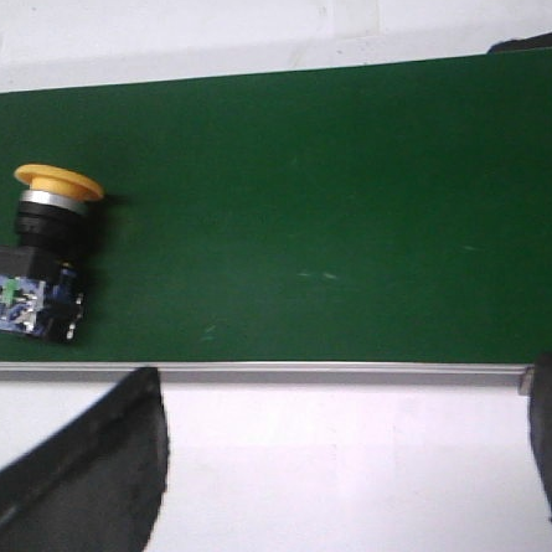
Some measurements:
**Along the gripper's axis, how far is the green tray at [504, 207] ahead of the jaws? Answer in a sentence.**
Projected onto the approach axis, the distance from the fingertips to the green tray at [504, 207] comes to 16.0 cm.

